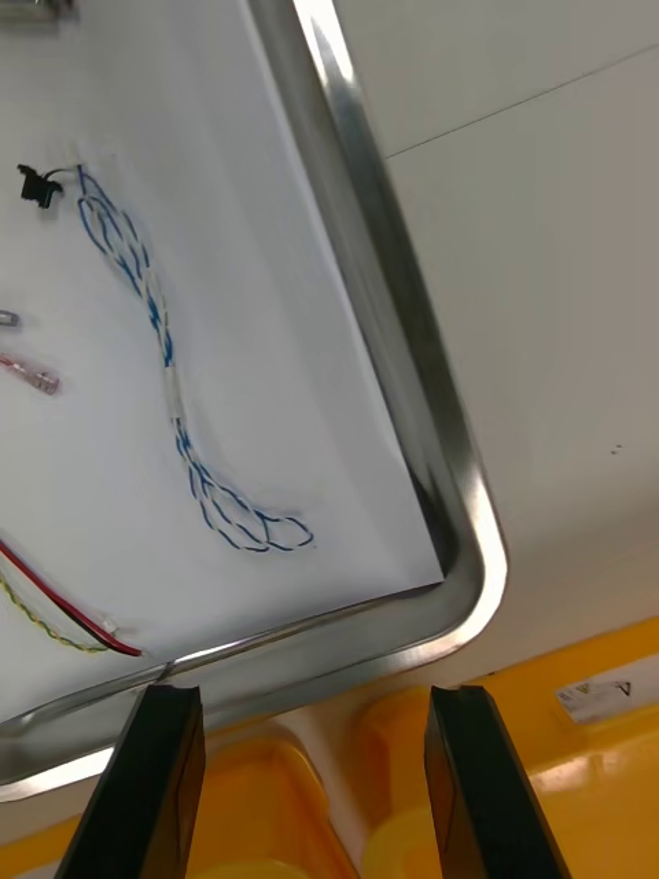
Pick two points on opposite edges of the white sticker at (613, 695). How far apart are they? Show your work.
Real size ~ 1.9 cm
Edges: (605, 672), (620, 715)
Size in pixels = sqrt((620 - 605)**2 + (715 - 672)**2) = 46 px
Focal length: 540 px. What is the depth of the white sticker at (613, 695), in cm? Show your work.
Distance from the camera = focal length * real size / size in pixels = 540 * 1.9 / 46 = 22.3 cm
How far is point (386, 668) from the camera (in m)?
0.214
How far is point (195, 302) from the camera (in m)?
0.203
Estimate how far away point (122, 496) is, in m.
0.221
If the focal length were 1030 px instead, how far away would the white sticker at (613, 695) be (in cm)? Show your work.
Distance from the camera = focal length * real size / size in pixels = 1030 * 1.9 / 46 = 42.5 cm
